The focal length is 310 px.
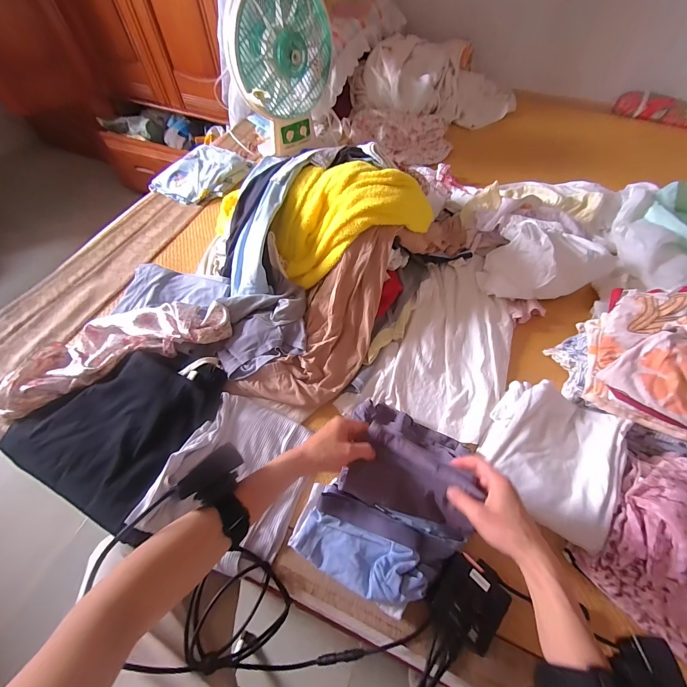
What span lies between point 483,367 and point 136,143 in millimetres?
1667

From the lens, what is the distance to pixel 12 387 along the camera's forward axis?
1.724 feet

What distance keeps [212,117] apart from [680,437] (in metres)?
1.797

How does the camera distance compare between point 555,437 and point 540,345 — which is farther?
point 540,345

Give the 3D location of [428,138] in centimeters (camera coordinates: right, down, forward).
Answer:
(28.1, -68.0, 103.2)

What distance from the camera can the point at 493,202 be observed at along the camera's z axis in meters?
0.762

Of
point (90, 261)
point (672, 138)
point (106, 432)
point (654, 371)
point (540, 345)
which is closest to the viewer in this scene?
point (654, 371)

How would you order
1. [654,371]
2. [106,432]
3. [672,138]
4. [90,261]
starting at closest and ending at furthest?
[654,371], [106,432], [90,261], [672,138]

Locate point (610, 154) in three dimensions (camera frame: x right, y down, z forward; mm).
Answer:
(922, -652, 1074)

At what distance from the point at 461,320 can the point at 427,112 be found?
0.792 meters

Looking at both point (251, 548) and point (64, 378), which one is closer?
point (251, 548)

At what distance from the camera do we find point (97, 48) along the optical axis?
131.3cm

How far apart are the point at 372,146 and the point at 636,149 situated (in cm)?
106.7

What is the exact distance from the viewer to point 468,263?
0.711m

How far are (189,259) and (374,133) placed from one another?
0.750 metres

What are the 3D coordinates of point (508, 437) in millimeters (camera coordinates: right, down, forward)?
(260, 148, 490)

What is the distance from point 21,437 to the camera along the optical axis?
509 mm

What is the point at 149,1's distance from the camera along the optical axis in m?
1.068

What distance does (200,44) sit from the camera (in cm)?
112.5

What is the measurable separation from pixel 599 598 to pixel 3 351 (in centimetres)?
106.3

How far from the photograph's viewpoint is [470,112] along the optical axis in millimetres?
1123

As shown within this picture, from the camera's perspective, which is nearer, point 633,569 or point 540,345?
point 633,569

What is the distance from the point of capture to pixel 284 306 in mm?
597
